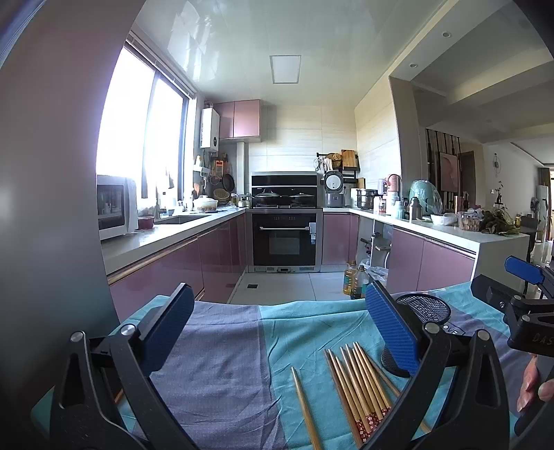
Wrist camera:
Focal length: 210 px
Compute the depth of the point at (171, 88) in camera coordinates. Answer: 169.0 centimeters
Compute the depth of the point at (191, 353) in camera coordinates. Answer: 26.3 centimeters
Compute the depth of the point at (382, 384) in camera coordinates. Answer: 19.5 centimeters
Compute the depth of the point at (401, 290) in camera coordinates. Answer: 121.0 centimeters
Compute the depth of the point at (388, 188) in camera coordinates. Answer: 178.6 centimeters
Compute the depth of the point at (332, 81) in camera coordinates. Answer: 198.1 centimeters
